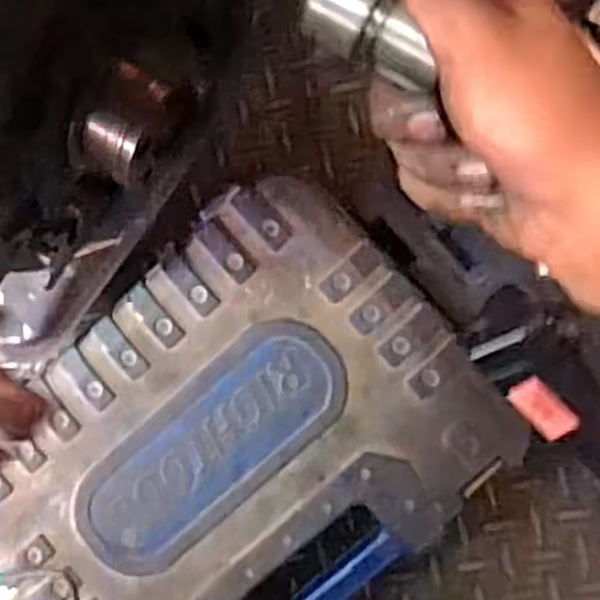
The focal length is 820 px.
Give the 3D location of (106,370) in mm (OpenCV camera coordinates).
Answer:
(-142, 52, 596)

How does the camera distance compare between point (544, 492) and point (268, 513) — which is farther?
point (544, 492)

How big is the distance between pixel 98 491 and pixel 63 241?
21.5cm

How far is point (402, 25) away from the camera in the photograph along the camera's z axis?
0.994ft

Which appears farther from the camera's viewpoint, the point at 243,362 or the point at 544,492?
the point at 544,492

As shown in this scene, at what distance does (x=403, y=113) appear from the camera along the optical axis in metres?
0.316

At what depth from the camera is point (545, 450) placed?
2.232 feet

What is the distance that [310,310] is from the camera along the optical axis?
59.5 centimetres

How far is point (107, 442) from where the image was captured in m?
0.601

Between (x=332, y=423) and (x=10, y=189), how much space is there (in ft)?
1.008

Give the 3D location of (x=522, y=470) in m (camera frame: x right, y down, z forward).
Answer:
(0.164, 0.127, 0.683)

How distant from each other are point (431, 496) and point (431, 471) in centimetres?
1.8

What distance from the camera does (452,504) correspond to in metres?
0.618

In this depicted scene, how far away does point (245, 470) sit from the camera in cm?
60.2

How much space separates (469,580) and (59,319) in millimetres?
376

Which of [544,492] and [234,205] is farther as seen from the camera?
[544,492]

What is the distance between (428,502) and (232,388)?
0.155 metres

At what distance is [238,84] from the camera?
641 mm

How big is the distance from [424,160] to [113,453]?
0.374 metres

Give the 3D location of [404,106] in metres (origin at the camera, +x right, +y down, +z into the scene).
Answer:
(0.039, -0.074, 0.315)

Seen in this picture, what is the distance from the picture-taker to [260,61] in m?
0.637
